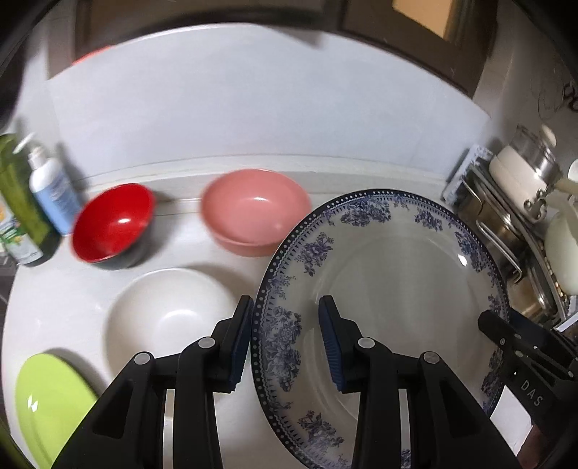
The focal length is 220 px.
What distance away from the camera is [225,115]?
0.225 metres

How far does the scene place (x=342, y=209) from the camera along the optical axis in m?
0.163

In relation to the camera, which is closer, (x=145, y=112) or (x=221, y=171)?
(x=145, y=112)

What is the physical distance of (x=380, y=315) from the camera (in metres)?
0.126

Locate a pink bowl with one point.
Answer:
(254,213)

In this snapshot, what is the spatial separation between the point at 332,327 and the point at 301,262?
0.181 ft

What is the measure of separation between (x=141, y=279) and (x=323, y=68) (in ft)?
0.948

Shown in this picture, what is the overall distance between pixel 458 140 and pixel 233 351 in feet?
1.554

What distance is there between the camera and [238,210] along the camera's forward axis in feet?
0.881

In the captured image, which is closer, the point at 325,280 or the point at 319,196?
the point at 325,280

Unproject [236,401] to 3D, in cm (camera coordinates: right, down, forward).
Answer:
(-4.4, 13.6, 15.4)

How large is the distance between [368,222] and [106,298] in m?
0.278

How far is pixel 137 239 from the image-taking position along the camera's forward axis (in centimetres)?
17.5

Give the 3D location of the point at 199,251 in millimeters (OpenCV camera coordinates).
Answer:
(-101, 8, 245)

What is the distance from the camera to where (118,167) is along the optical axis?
23.2 cm

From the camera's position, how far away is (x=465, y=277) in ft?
0.433

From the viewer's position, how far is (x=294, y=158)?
0.293m

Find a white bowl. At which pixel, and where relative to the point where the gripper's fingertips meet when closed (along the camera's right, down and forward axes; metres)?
(169, 313), offset (-0.111, 0.031, 0.053)

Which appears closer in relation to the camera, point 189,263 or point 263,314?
point 263,314

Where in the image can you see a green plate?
(46, 404)
